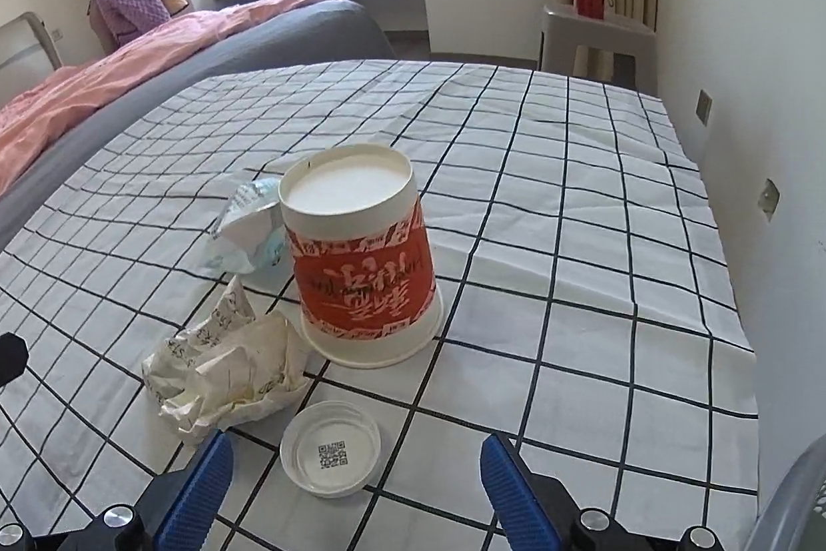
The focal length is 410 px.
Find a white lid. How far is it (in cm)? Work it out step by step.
Position in the image: (329, 448)
Edge pixels: (280, 449), (380, 449)
Span in pixels = 380 - 280 = 100 px
Actual span ≈ 4.1 cm
Depth = focal length · actual span / span in pixels = 410 · 4.1 / 100 = 16.8 cm
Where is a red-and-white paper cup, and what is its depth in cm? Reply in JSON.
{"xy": [351, 201], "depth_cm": 13.6}
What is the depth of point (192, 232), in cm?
28.3
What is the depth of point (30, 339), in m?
0.250
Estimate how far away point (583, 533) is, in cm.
6.5
